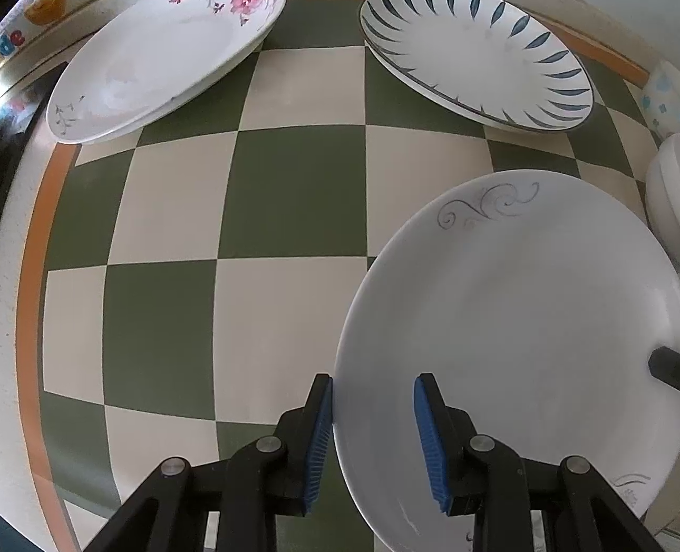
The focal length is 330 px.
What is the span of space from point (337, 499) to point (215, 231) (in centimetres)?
16.2

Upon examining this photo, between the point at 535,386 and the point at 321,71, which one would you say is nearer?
the point at 535,386

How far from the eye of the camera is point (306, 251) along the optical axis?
0.171 metres

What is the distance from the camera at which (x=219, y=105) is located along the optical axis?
0.635ft

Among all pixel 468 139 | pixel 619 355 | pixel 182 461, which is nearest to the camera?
pixel 182 461

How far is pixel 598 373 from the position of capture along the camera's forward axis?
13.7 centimetres

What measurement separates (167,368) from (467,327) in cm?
16.2

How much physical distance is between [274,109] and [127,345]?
0.174 m

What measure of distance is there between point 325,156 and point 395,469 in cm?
17.1

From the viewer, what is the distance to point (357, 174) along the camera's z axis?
0.181 meters

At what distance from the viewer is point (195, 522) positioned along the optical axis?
5.4 centimetres

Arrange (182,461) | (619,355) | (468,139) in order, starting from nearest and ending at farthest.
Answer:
1. (182,461)
2. (619,355)
3. (468,139)

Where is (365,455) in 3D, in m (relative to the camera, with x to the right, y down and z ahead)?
(0.009, 0.072, 0.115)

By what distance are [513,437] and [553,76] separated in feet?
0.867

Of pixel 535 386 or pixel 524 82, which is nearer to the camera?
pixel 535 386

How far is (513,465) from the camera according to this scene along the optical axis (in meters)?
0.055

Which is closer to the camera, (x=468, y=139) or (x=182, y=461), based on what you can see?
(x=182, y=461)

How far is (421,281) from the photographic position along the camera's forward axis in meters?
0.134

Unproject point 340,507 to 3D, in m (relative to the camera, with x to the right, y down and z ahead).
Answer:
(-0.003, 0.124, 0.142)

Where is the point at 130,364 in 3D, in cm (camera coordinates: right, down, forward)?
(-12.7, 5.0, 15.8)

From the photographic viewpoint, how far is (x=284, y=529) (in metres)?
0.138

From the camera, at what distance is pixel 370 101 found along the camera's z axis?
0.194 metres

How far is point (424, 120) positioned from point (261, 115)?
0.351 ft
